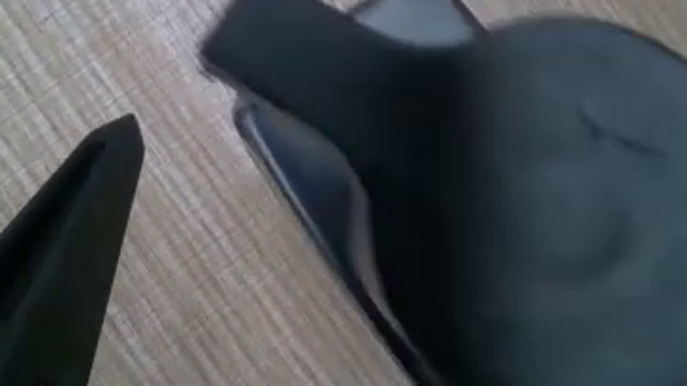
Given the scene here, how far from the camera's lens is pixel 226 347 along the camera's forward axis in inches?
6.86

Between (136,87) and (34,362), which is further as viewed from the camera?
(136,87)

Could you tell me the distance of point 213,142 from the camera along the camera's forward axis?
177mm

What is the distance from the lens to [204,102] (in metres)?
0.178

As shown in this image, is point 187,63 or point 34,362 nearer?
point 34,362

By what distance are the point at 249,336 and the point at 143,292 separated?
0.105ft

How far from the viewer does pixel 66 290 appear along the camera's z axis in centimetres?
8.7

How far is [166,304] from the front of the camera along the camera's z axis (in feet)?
0.569

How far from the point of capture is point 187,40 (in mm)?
179

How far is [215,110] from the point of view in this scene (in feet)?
0.583

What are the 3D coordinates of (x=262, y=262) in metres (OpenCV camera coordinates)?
(-0.023, 0.020, 0.176)

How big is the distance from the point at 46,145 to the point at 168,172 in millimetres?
36

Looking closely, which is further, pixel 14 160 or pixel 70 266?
pixel 14 160

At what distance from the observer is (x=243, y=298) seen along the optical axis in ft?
0.575

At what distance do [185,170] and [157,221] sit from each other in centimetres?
1.7

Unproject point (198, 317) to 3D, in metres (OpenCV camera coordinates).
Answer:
(-0.041, 0.035, 0.174)
